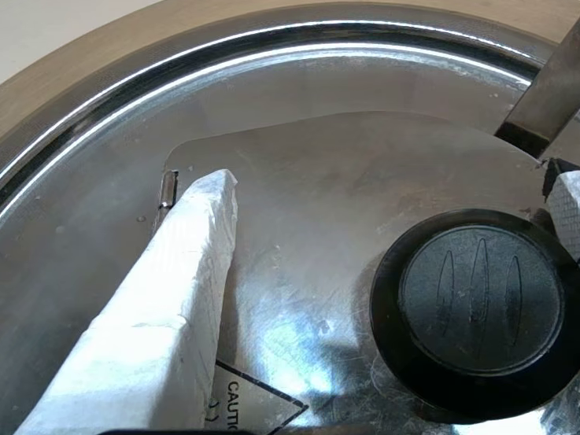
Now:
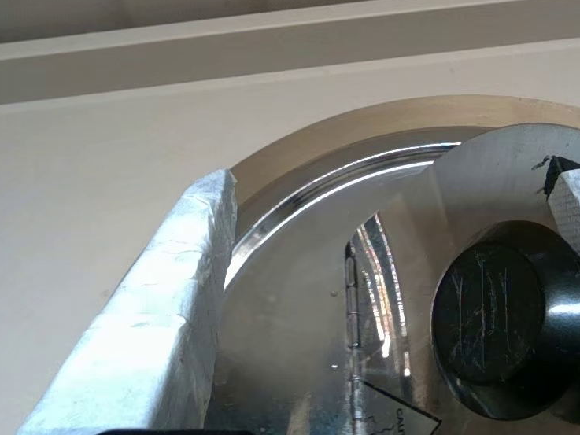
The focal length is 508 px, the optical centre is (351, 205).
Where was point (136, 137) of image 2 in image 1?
out of view
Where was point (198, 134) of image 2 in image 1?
out of view
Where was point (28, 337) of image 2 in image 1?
out of view
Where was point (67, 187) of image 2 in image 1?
out of view
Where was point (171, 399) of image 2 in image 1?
on the gripper
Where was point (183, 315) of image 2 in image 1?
on the gripper
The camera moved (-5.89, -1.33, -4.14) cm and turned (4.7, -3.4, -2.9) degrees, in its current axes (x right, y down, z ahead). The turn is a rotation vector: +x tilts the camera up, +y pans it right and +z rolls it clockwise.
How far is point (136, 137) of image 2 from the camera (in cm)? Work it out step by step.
In image 1: out of view, so can't triangulate
Depth by eye ≈ 23.5 cm
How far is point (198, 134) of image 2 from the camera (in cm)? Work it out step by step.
In image 1: out of view, so can't triangulate
Depth by eye ≈ 23.4 cm
